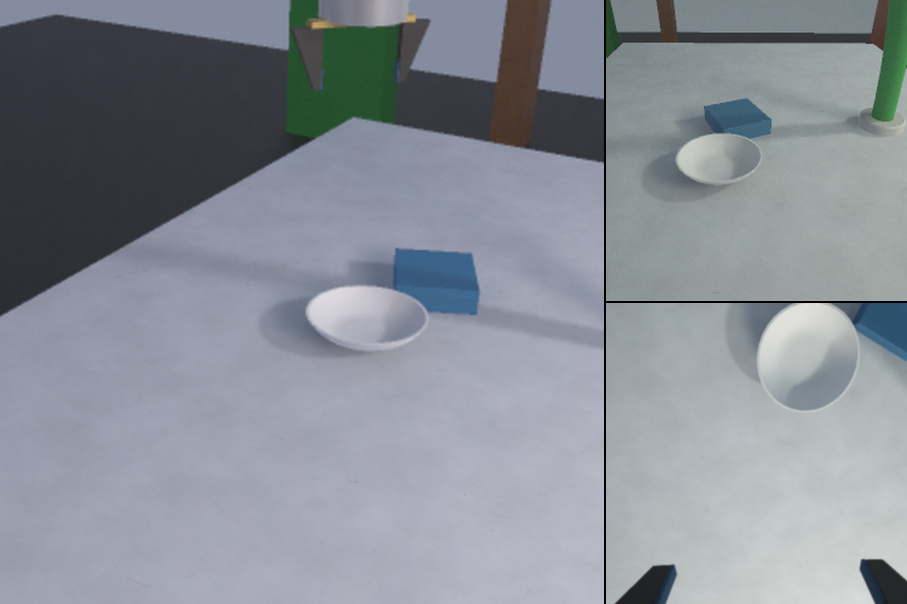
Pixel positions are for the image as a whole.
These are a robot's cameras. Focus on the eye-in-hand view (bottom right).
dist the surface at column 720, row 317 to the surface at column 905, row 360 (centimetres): 26.2
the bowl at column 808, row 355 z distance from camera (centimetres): 34.4
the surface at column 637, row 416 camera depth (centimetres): 38.0
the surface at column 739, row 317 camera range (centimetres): 33.3
